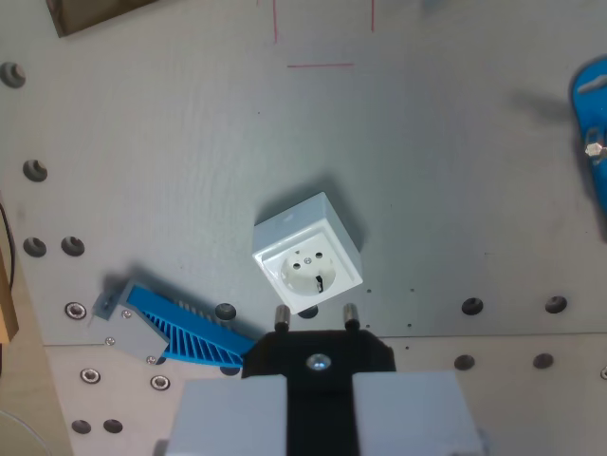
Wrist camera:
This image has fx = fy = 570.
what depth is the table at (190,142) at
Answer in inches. 16.5 inches
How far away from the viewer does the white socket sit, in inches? 16.7 inches
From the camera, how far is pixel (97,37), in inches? 15.1 inches
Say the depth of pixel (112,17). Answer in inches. 14.9 inches
